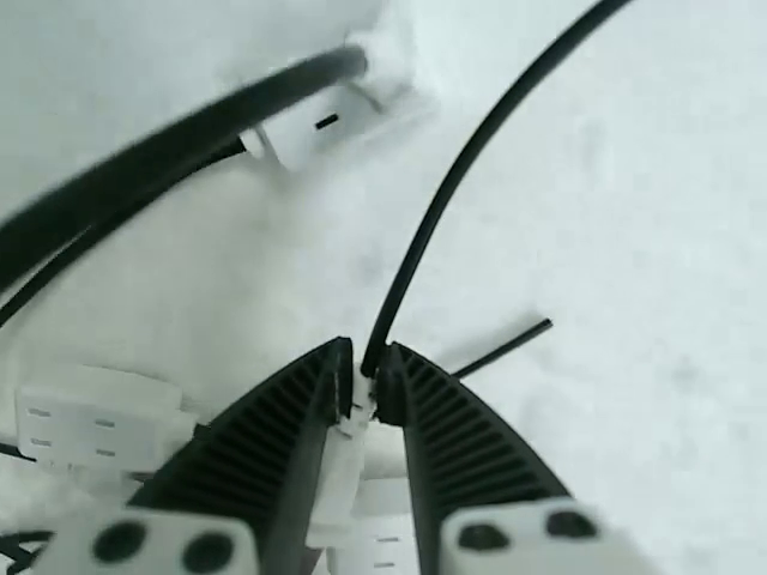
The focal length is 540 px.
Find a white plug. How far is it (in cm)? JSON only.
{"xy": [102, 418], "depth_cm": 17.7}
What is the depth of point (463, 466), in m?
0.092
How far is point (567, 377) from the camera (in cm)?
18.4
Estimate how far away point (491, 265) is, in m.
0.172
